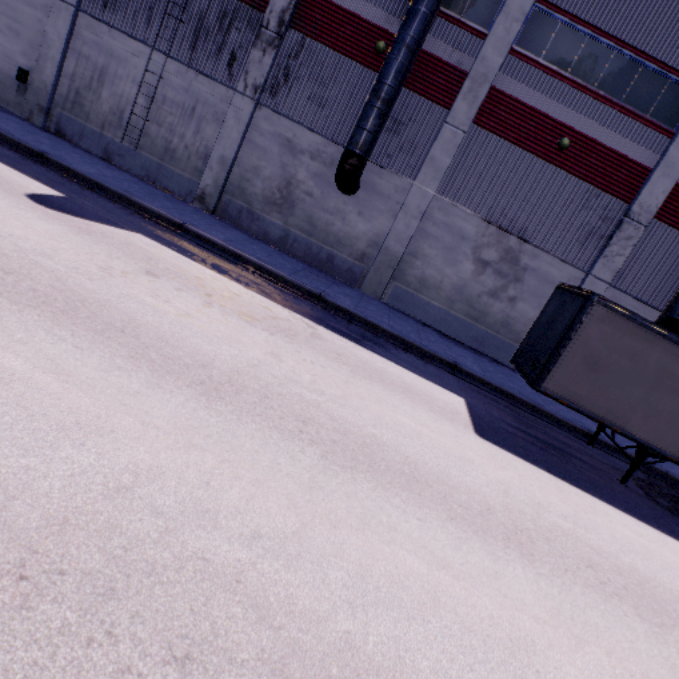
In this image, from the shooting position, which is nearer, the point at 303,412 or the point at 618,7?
the point at 303,412

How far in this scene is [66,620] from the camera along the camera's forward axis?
295 cm

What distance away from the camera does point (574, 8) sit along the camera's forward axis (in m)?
14.8

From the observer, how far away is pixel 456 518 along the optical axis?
6.13 meters

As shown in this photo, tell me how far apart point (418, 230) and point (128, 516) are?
15744mm

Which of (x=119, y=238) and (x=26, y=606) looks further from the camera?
(x=119, y=238)

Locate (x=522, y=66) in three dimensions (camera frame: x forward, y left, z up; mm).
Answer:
(15449, -6938, 10359)

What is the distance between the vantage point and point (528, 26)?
1520 cm

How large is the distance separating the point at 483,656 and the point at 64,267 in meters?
8.39

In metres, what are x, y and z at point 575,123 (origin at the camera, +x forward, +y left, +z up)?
(15.65, -9.09, 8.31)

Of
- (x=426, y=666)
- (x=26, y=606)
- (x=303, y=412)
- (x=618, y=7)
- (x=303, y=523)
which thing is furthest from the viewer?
(x=618, y=7)

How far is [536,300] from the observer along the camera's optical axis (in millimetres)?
17473

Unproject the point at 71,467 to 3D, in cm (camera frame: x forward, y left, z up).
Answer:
(404, 241, -115)

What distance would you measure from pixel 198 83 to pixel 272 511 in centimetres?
1824

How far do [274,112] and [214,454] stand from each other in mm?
16017

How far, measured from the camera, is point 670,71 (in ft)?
48.6

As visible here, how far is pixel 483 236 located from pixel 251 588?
16269 mm

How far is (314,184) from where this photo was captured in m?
17.6

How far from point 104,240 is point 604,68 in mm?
17996

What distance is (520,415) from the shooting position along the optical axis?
12.9 metres

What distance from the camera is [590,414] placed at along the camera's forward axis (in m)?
10.8

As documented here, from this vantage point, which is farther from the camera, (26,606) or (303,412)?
(303,412)

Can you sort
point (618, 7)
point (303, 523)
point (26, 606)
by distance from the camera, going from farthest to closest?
1. point (618, 7)
2. point (303, 523)
3. point (26, 606)
